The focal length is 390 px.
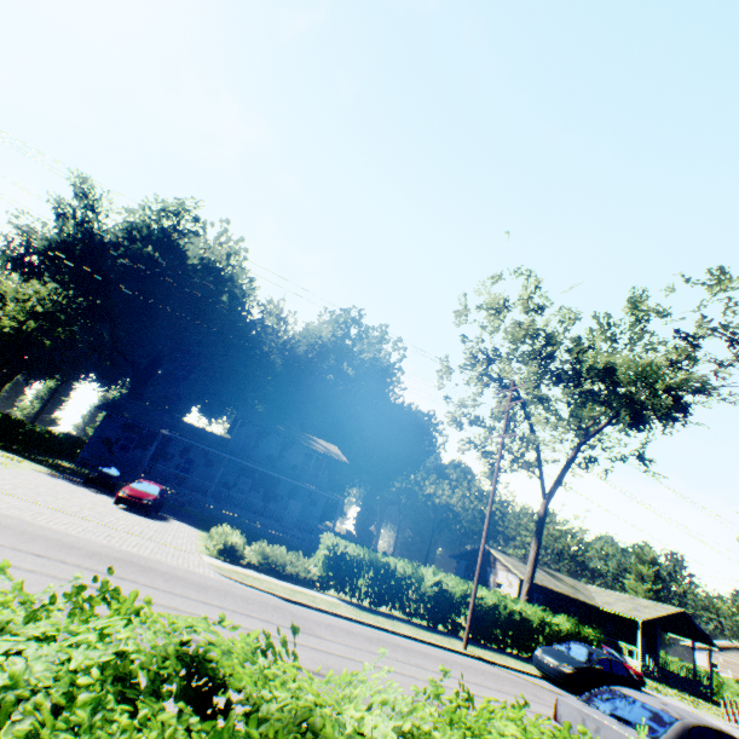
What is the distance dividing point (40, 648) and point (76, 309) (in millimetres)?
58273

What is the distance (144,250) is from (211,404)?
20232mm

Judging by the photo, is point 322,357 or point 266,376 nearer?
point 266,376

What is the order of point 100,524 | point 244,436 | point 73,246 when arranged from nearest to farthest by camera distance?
point 100,524, point 244,436, point 73,246

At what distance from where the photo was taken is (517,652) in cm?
1926

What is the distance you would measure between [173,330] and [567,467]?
47.2m

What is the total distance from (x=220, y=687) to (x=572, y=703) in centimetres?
817

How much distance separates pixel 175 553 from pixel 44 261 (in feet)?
156

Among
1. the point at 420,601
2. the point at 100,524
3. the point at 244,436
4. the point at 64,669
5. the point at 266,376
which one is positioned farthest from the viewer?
the point at 266,376

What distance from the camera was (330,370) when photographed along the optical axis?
195 ft

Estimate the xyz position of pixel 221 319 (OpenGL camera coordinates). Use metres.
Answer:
(-18.36, 6.12, -47.74)

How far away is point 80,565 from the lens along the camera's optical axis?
864 centimetres

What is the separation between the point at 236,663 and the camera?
5.87 ft

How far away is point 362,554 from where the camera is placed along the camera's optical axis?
1786 centimetres

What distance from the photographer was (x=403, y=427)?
57623 mm

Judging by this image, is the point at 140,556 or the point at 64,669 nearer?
the point at 64,669

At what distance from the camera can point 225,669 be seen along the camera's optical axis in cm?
184

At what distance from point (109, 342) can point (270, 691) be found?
212ft

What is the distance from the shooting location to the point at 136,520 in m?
18.2

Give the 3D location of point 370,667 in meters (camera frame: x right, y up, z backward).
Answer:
(0.00, -1.56, -2.05)

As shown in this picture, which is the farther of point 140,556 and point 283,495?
point 283,495

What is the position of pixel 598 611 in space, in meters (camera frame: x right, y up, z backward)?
(24.08, -25.55, -41.48)

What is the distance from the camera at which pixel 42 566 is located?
7734 mm
